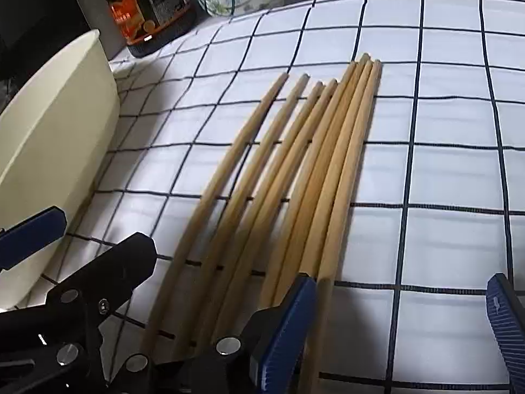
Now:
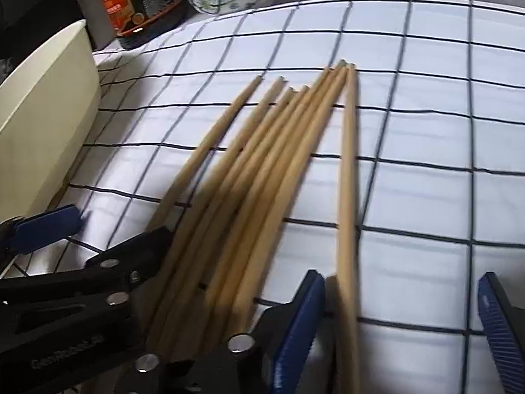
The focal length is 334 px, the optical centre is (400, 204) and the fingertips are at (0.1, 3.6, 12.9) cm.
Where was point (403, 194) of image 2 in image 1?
[439, 173]
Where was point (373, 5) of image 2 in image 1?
out of view
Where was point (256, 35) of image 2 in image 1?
[276, 34]
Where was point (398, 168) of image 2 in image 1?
[432, 150]
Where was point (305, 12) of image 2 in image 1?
[322, 10]
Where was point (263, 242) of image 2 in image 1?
[316, 227]
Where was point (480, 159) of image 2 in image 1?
[506, 137]
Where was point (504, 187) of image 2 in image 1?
out of view
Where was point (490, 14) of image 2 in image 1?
[499, 3]
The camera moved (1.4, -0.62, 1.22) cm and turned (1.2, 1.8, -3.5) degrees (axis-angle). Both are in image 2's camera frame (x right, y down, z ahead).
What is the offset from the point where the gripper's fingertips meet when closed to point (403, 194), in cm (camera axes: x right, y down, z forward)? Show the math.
In image 1: (439, 173)
Lens distortion: small
With the camera's turn undone = (439, 173) rotated by (-1.2, -1.8, 3.5) degrees = (430, 182)
Shift in x = 430 − 403 = 27 px
Pixels from centre = 430 − 400 = 30 px
Depth = (focal length × move right − pixels from centre × move ahead) / shift = (334 × 1.4 − 30 × 1.22) / 27 = (467.6 − 36.6) / 27 = 431 / 27 = 16.0 cm
Right of the camera = (x − centre x) × depth / focal length = (403 − 400) × 16.0 / 334 = 0.1 cm
Down from the camera = (y − centre y) × depth / focal length = (194 − 204) × 16.0 / 334 = -0.5 cm
From the fingertips = (right, down, depth) − fingertips = (0.1, -0.5, 16.0) − (0.1, 3.6, 12.9) = (0.0, -4.1, 3.1) cm
Would closing now pinch that exact spot? no
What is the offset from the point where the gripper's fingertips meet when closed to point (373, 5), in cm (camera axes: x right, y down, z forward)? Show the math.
In image 1: out of view, so can't triangulate
Depth ≈ 22.8 cm
Right of the camera ≈ -2.1 cm
Down from the camera ≈ -15.7 cm
From the fingertips = (right, down, depth) − fingertips = (-2.1, -15.7, 22.8) − (0.1, 3.6, 12.9) = (-2.2, -19.3, 9.9) cm
Would closing now pinch that exact spot? no
